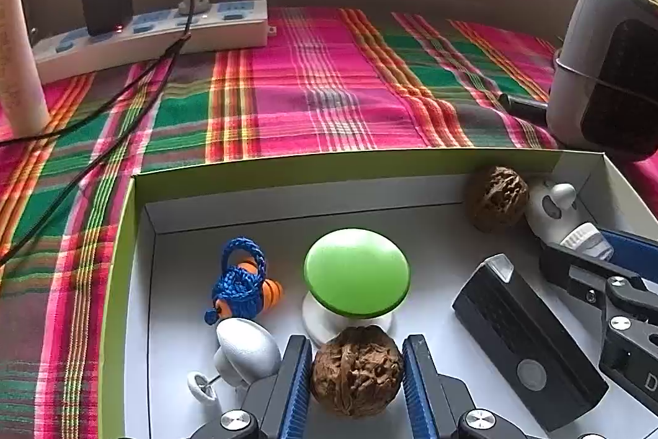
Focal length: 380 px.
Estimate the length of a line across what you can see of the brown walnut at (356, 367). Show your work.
True size ~ 2.8 cm
Edges: (356, 326), (356, 418)
Apparent size = 418 - 326 = 92 px
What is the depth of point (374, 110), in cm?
23.1
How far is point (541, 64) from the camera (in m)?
0.37
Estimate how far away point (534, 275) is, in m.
0.16
